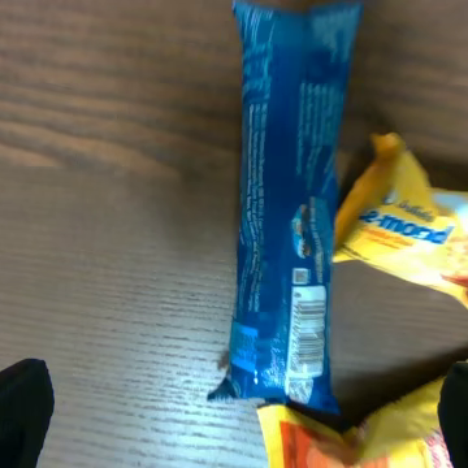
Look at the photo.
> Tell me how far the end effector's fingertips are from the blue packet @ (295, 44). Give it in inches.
5.5 inches.
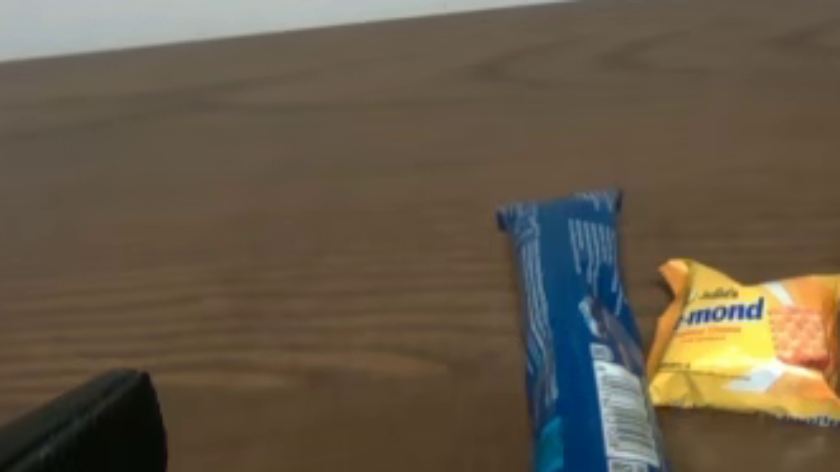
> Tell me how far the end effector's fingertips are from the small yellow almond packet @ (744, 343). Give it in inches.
7.9 inches.
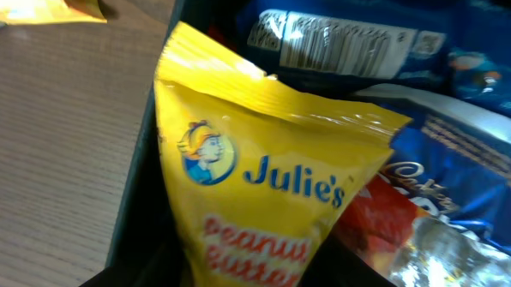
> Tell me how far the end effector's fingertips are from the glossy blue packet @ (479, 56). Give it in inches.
3.6 inches.
